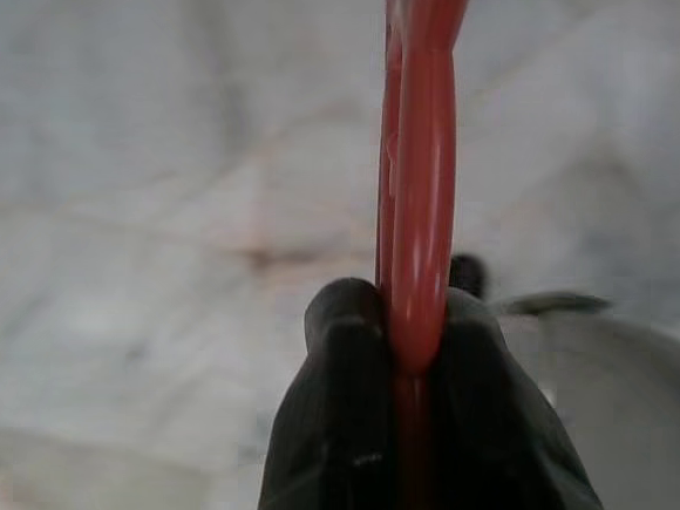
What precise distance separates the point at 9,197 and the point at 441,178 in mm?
901

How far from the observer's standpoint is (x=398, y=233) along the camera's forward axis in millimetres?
68

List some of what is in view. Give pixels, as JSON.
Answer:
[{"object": "red hanger", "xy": [417, 175]}]

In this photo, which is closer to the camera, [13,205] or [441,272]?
[441,272]

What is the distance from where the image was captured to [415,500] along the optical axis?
6.3 cm

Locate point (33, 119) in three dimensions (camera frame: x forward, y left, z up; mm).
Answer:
(785, 498, 221)

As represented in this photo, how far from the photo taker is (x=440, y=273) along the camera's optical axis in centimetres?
6.7

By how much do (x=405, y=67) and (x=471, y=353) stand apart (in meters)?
0.041

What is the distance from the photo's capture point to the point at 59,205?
766 mm

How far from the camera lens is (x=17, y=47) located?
2.598ft

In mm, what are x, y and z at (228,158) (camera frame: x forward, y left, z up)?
(671, 156, 134)

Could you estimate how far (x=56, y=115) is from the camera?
78.2cm

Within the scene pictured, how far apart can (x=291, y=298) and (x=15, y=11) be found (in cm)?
67.0

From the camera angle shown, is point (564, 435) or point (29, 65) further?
point (29, 65)

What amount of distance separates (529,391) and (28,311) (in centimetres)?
86.2

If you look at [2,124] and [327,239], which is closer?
[327,239]

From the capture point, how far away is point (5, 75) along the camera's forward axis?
0.791 metres

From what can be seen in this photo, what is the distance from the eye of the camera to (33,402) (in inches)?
29.28
